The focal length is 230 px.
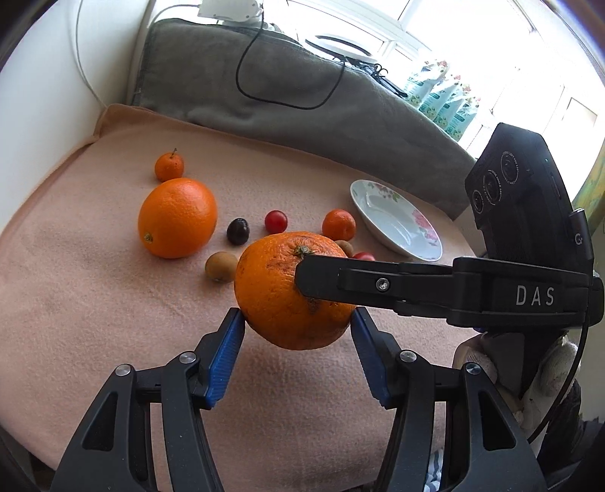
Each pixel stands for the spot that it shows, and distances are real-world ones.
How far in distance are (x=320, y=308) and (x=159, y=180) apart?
24.0 cm

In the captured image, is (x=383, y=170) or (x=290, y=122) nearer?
(x=290, y=122)

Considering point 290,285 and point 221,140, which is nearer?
point 290,285

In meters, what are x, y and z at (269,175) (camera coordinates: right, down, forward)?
(-0.042, -0.110, 0.320)

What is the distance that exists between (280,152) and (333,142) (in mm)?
94

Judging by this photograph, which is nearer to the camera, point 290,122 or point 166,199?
point 166,199

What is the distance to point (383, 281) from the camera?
79 millimetres

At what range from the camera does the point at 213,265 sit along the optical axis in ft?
0.547

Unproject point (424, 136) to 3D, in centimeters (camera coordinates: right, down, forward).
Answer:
(25.5, -23.2, 37.8)

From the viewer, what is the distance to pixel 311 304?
0.334 ft

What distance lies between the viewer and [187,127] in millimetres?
315

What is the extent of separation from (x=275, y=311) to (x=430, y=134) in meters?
0.471

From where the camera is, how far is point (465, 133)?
52.2 centimetres

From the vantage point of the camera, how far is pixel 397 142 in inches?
15.10

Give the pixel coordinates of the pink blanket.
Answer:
(95, 303)

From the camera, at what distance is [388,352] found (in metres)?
0.078

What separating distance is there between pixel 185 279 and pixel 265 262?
0.094 meters

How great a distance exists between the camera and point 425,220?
1.235 ft
